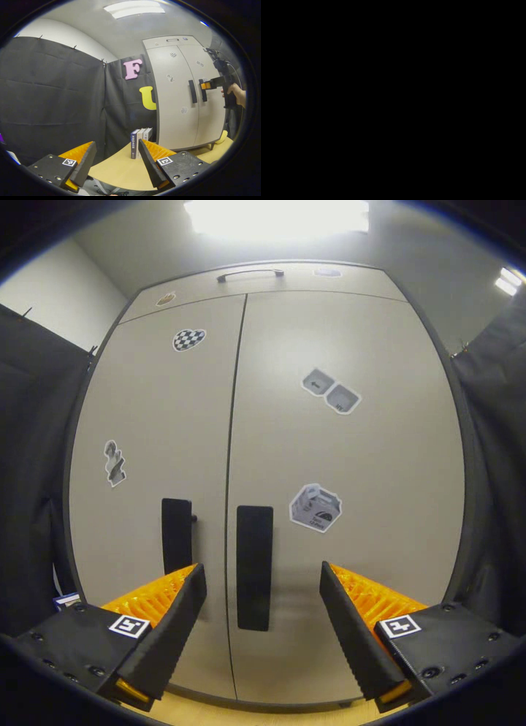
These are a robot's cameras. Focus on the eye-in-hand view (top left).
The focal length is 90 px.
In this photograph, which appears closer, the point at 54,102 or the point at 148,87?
the point at 54,102

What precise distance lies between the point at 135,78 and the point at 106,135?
1091 mm

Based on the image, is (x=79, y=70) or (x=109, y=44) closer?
(x=79, y=70)

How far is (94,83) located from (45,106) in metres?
0.784

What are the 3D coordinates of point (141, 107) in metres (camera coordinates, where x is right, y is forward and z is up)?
(0.156, 1.170, -0.139)

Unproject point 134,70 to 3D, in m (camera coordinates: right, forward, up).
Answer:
(0.068, 1.289, 0.484)

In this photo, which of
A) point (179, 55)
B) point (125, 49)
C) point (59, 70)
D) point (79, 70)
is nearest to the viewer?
point (179, 55)

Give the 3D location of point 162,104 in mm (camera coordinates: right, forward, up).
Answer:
(203, 525, -48)

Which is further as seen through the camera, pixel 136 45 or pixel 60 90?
pixel 136 45

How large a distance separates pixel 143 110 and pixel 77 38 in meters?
2.191

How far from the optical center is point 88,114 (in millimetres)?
963

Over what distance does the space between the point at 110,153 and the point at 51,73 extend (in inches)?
62.56

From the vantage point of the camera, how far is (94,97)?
1.112 metres

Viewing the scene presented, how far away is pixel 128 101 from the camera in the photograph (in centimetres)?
123.3

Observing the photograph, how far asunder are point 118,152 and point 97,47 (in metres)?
2.662

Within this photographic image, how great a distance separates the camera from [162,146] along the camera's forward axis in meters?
0.475

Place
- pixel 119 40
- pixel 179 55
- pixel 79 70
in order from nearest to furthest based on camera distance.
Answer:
pixel 179 55 < pixel 79 70 < pixel 119 40

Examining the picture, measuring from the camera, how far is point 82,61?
96.8cm

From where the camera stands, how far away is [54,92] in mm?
586

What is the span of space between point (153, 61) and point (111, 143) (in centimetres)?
138.2

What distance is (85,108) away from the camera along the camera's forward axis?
0.943 metres

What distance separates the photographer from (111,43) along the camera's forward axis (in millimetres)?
2231

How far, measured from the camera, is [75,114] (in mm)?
788
